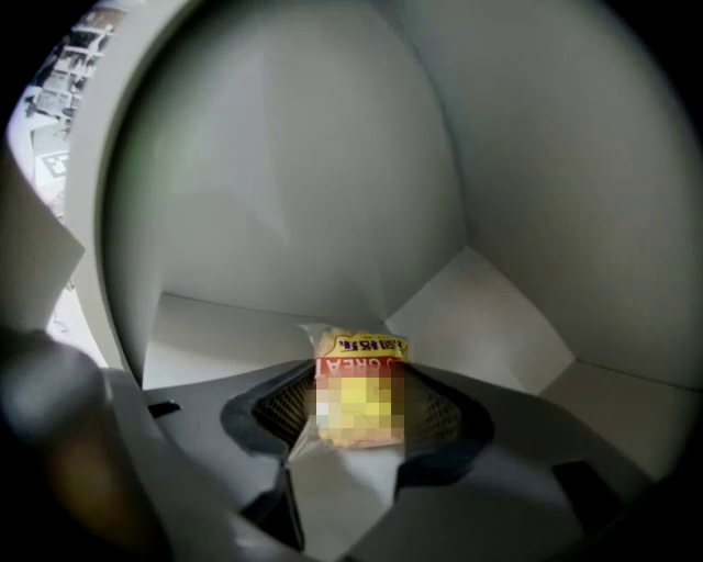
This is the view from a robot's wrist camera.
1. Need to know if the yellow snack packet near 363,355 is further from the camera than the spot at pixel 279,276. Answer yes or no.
no
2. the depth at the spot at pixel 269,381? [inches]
About 2.5 in.
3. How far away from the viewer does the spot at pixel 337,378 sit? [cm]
It's 8.9 cm away.
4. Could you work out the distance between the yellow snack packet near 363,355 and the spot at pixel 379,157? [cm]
About 13.5 cm apart.
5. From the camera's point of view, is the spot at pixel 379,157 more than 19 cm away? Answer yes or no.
no
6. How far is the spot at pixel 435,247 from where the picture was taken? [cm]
23.4 cm or so.
